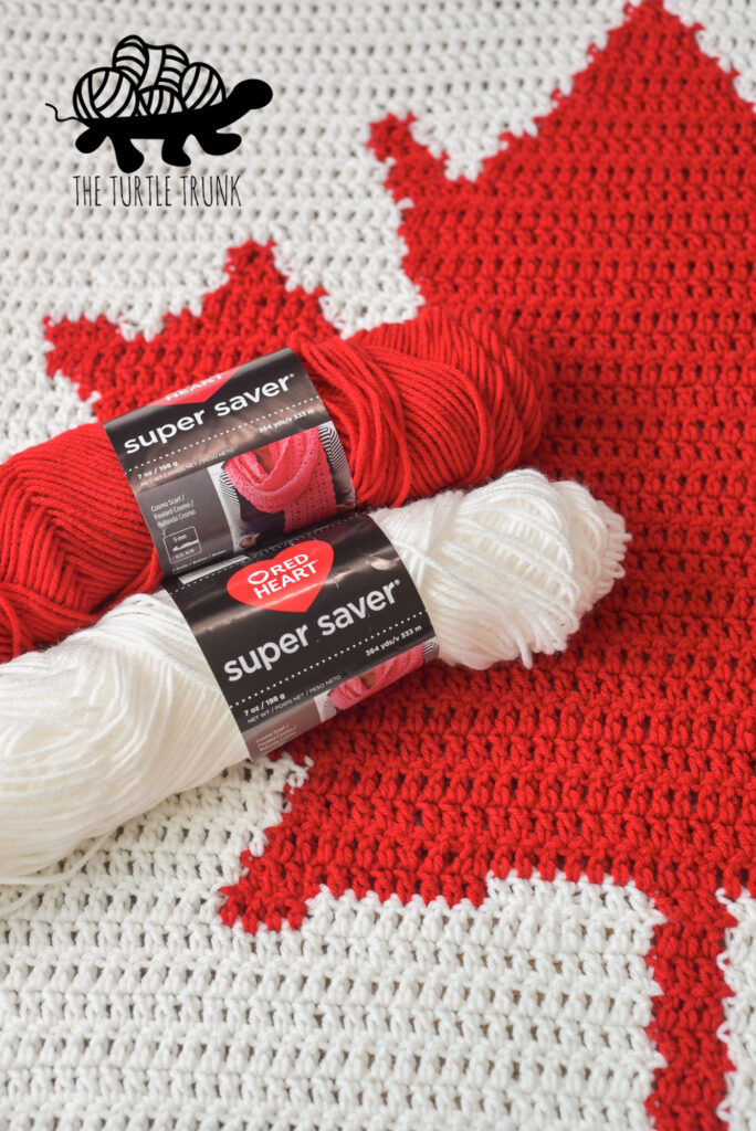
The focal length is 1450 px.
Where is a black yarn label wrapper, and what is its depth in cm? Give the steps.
Pixel: (307, 627)
Edges: (209, 664), (413, 587)
Size in pixels = sqrt((413 - 209)**2 + (664 - 587)**2) = 218 px
Actual size ~ 9.0 cm
Depth = focal length * actual size / size in pixels = 1450 * 9.0 / 218 = 59.9 cm
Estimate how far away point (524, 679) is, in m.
0.632
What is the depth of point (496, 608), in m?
0.601
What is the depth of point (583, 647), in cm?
63.6
